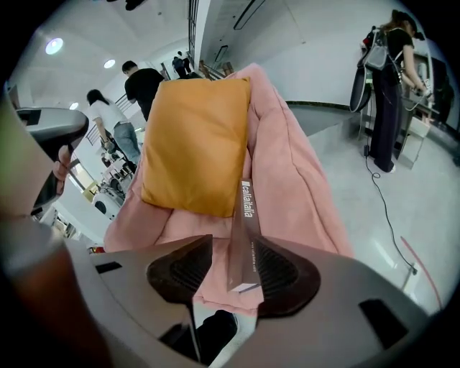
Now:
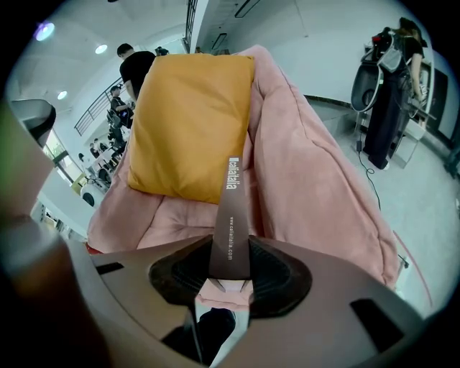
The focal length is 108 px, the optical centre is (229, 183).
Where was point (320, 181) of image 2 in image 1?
[292, 208]
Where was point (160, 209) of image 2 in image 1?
[170, 221]
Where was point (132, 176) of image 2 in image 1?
[145, 192]
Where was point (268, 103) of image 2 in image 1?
[262, 126]
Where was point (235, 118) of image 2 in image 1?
[234, 141]
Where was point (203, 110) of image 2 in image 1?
[204, 135]
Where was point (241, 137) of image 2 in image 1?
[241, 157]
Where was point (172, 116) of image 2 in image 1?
[178, 141]
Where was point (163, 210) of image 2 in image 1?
[172, 222]
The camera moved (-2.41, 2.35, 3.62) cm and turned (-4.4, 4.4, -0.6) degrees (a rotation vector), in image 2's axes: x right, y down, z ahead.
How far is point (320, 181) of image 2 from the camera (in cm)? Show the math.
In image 1: (292, 208)
Lens distortion: too large to triangulate
Depth ≈ 9.1 cm
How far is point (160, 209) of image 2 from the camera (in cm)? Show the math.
In image 1: (170, 221)
Lens distortion: too large to triangulate
Depth ≈ 34.2 cm
